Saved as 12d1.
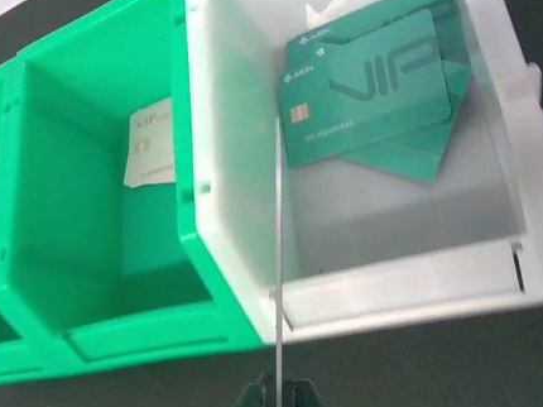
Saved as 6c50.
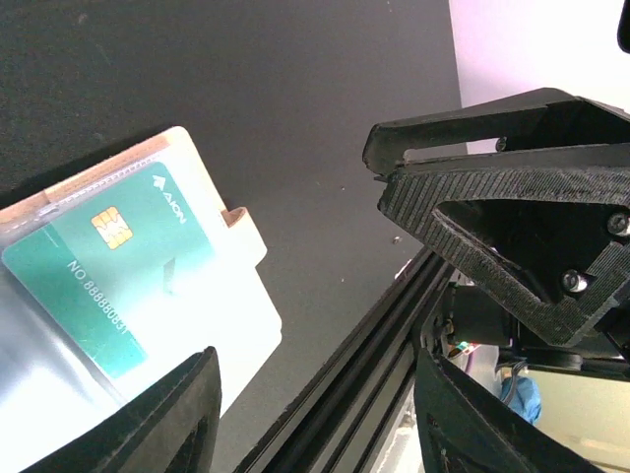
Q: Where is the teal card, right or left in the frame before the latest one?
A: right
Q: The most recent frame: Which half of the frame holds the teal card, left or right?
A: left
